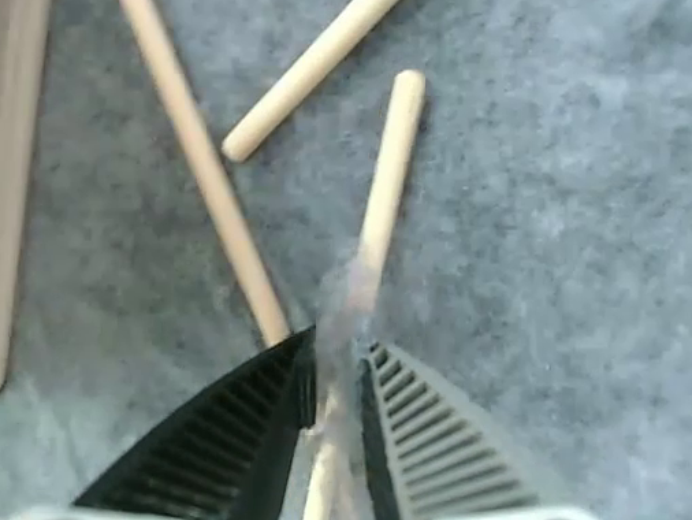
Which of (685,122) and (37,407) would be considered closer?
(685,122)

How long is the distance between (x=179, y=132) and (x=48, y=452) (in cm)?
10.1

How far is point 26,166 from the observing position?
0.139 metres

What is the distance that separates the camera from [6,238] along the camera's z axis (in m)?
0.143

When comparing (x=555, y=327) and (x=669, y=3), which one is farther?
(x=555, y=327)

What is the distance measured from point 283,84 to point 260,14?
15 millimetres

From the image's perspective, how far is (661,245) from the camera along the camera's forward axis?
114mm

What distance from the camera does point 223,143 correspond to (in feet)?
0.419

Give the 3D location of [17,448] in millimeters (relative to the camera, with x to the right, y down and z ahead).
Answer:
(-91, 52, 171)

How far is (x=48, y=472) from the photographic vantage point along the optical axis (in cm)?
17.1

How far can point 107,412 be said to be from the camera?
0.522ft

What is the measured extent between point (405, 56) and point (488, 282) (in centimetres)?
4.7

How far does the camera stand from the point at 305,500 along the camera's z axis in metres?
0.148

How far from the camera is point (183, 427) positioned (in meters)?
0.099

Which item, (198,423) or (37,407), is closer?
(198,423)

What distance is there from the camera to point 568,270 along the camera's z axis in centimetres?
11.9

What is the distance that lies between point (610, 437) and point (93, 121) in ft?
0.420

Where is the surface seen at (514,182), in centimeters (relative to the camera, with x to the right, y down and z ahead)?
(3.2, -1.5, 11.6)

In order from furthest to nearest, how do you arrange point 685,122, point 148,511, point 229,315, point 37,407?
1. point 37,407
2. point 229,315
3. point 685,122
4. point 148,511

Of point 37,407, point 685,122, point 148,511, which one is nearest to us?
point 148,511

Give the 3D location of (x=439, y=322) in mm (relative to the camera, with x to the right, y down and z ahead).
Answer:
(20, 13, 129)

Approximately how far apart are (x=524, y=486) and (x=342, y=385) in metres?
0.054

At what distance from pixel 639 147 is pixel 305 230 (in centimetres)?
6.5
